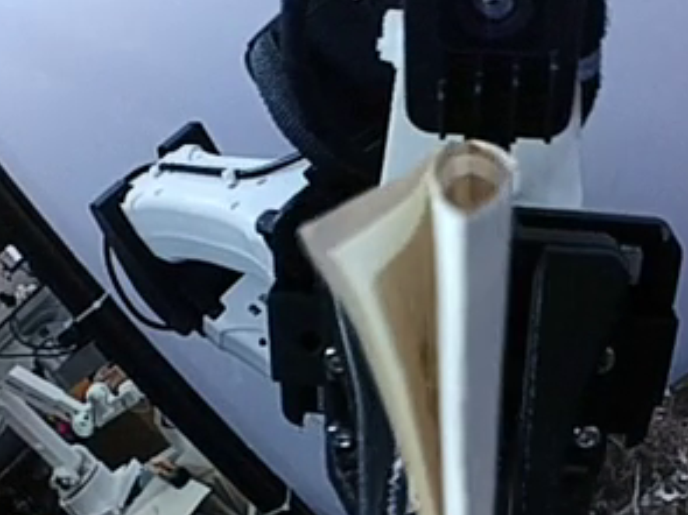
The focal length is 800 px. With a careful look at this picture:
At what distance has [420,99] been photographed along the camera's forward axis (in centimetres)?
17.3

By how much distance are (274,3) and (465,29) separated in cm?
51.0

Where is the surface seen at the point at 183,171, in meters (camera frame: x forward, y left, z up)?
(0.484, 0.099, 0.053)

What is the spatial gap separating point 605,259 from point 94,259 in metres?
0.65

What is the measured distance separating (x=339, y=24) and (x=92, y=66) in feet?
1.59

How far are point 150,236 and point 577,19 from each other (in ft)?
1.27

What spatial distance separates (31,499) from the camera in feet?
10.91

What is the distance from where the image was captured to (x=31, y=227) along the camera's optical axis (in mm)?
720

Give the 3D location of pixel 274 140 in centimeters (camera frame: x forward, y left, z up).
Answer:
(67.7, 6.0, 9.9)

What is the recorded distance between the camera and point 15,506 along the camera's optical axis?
3.38 metres

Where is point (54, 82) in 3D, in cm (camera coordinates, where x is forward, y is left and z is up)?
(67.9, 26.2, 15.5)

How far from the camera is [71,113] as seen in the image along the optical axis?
0.69 metres

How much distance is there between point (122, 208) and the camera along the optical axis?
1.627 feet

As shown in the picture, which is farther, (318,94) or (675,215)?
(675,215)

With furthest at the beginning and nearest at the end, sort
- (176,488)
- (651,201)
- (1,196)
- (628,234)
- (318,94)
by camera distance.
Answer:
1. (176,488)
2. (1,196)
3. (651,201)
4. (318,94)
5. (628,234)

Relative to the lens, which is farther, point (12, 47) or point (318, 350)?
point (12, 47)

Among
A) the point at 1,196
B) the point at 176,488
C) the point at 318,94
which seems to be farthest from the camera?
the point at 176,488

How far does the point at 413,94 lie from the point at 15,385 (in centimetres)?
121.3

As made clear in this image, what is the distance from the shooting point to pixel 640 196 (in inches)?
25.91

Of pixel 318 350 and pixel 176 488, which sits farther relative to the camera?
pixel 176 488

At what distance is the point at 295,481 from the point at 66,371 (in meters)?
0.34

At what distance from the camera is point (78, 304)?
0.74 m

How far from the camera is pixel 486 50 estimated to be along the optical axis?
0.16 meters
